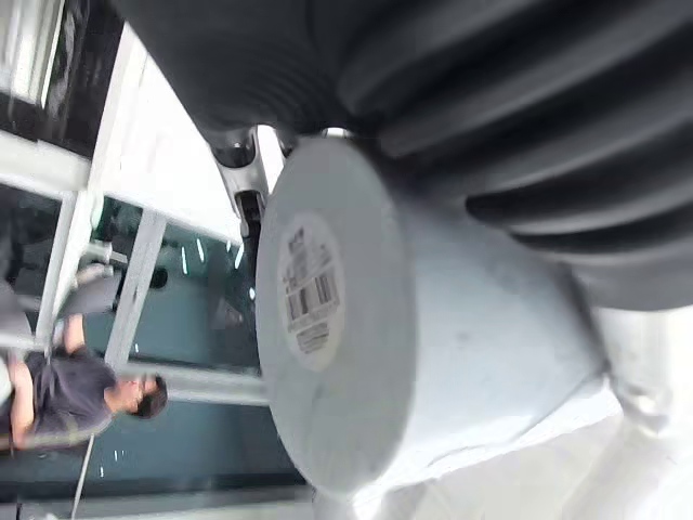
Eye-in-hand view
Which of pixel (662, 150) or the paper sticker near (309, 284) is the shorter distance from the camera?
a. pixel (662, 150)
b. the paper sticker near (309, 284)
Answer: a.
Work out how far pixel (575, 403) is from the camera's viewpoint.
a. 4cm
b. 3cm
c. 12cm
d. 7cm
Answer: d.
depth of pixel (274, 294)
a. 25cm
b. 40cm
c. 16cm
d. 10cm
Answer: d.
